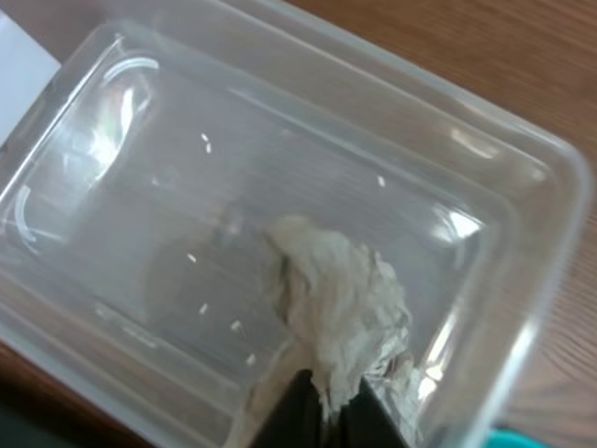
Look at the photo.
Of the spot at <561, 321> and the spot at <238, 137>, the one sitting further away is the spot at <238, 137>.
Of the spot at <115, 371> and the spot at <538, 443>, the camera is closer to the spot at <538, 443>.
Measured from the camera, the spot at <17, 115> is 30.7 cm away.
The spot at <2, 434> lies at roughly 28.3 cm from the camera.
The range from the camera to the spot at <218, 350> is 27.9 cm.
